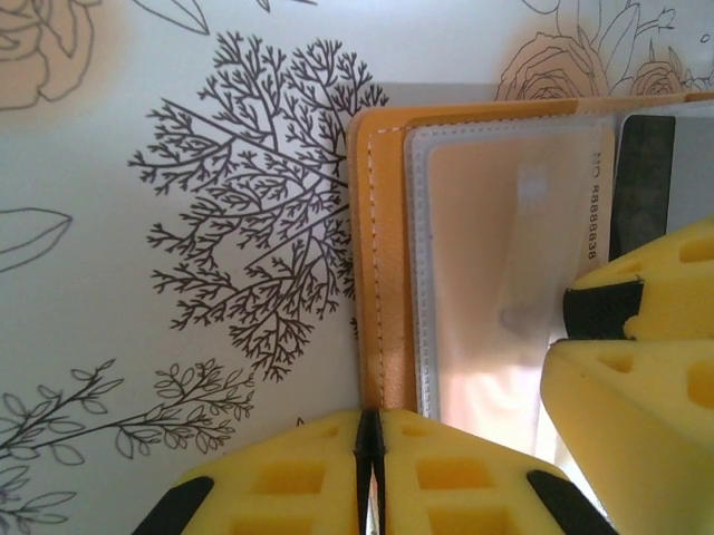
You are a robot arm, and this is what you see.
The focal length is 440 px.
Operator: In gripper-forward terms, how far away is the beige card from the tips?
Robot: 1.9 cm
Operator: How far left/right must the TCP travel to sit in line with the beige card?
Robot: Right 3.0 cm
Operator: Vertical offset of the beige card w.r.t. gripper axis, end-effector frame.
Robot: Up 4.4 cm
